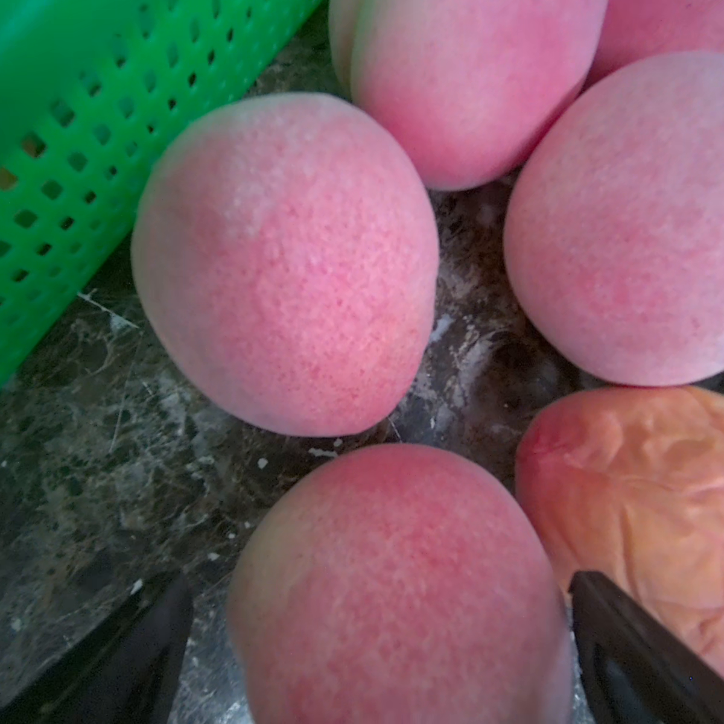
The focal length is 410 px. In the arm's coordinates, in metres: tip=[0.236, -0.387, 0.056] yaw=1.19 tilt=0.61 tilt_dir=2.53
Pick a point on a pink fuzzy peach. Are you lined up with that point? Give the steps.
Pink fuzzy peach: at (397, 576)
Where the gripper would land if lowered vertically: (378, 588)
Offset right in the image ~ 0.000 m
Offset up in the image ~ 0.011 m
Image right, in the arm's axes = (cos(yaw), sin(yaw)) = (cos(1.19), sin(1.19)) = (0.372, 0.928)
Image up, in the arm's axes = (-sin(yaw), cos(yaw)) = (-0.928, 0.372)
Move = offset right * image right + offset up * image up = 0.000 * (0.372, 0.928) + 0.011 * (-0.928, 0.372) = (-0.010, 0.004) m
New position = tip + move = (0.236, -0.387) + (-0.010, 0.004) = (0.226, -0.383) m
Distance to move = sqrt((-0.010)**2 + 0.004**2) = 0.011 m
Lined up (within 0.02 m)? 0.011 < 0.02, so yes
